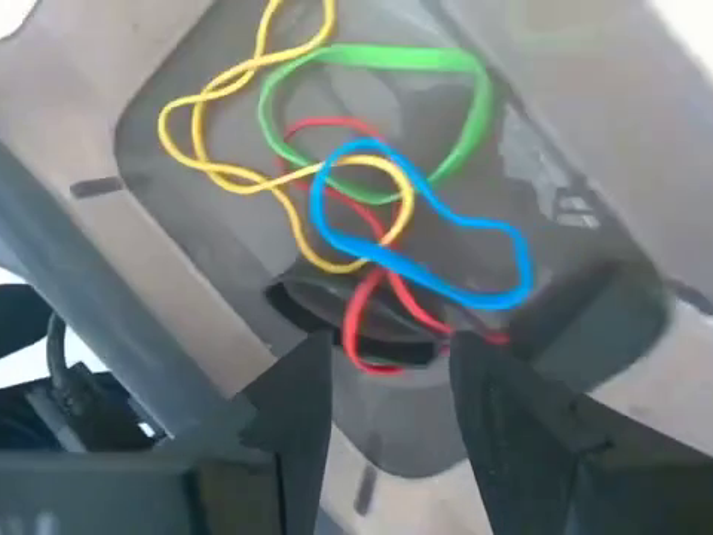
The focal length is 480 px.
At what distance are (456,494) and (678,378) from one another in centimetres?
8.8

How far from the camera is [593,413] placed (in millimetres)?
66

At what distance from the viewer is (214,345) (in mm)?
185

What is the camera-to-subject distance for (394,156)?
0.133m

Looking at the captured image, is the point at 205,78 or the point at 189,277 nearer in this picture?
the point at 205,78

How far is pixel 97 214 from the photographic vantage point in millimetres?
176

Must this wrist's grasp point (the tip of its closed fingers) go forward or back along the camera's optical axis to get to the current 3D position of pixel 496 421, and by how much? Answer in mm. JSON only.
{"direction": "back", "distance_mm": 30}

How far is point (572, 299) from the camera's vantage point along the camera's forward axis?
0.155 meters

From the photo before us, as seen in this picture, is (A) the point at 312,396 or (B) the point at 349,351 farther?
(B) the point at 349,351

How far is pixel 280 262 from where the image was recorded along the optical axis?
16.8 centimetres

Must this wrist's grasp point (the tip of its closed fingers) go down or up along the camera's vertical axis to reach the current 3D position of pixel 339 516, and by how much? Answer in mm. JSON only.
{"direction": "down", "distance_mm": 86}

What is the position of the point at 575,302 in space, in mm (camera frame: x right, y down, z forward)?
(69, 11, 154)

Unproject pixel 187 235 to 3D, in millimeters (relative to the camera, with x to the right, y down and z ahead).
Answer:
(-61, -12, 172)

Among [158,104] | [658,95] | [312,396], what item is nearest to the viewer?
[312,396]

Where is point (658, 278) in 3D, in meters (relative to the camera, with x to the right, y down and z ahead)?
(0.091, 0.003, 0.148)

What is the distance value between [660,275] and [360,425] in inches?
4.46

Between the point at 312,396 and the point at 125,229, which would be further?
the point at 125,229

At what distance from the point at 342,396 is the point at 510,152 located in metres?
0.104

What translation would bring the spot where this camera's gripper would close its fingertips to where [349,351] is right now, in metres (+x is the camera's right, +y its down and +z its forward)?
(-0.009, 0.007, 0.034)

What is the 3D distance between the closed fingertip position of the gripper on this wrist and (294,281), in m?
0.051

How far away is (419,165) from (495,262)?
39mm

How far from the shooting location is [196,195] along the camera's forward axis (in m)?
0.167

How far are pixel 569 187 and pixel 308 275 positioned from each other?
83 mm

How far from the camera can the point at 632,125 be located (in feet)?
0.452

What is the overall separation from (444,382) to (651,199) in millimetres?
87

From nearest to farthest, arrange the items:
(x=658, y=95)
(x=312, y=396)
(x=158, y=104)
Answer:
(x=312, y=396), (x=658, y=95), (x=158, y=104)

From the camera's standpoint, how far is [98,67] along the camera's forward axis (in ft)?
0.520
